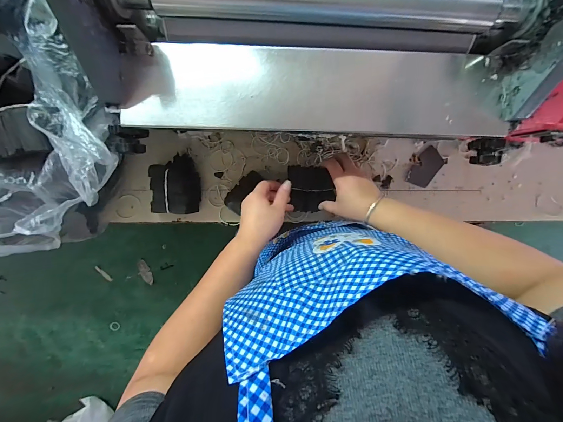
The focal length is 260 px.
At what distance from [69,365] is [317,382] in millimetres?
1681

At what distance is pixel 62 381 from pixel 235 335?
66.26 inches

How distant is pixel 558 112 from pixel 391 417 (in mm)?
419

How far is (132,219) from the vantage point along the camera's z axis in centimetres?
53.1

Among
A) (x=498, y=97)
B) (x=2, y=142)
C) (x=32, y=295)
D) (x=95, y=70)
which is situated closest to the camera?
(x=95, y=70)

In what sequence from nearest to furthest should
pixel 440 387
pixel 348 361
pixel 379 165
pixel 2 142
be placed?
pixel 440 387 → pixel 348 361 → pixel 2 142 → pixel 379 165

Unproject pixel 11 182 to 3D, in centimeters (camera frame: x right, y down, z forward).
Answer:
(-34.1, -3.6, 32.7)

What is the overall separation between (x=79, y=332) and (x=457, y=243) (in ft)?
5.214

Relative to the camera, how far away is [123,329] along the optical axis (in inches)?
49.57

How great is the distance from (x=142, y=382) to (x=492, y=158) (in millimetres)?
525

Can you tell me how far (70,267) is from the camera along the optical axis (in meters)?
1.243

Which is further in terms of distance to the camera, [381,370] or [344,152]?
[344,152]

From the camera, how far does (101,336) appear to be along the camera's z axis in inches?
49.93

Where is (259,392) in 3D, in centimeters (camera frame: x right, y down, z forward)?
(-1.3, 10.8, 15.4)

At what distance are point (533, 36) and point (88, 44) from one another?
0.484m

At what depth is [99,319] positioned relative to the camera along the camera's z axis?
1.256m

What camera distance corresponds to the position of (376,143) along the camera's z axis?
0.527m

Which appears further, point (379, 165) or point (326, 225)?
point (379, 165)

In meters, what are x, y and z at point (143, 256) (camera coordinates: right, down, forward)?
(-0.663, 0.220, 1.245)

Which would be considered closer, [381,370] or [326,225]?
[381,370]

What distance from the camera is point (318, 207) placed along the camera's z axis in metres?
0.489

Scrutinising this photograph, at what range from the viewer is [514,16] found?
0.285m

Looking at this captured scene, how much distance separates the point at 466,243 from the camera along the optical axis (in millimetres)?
325
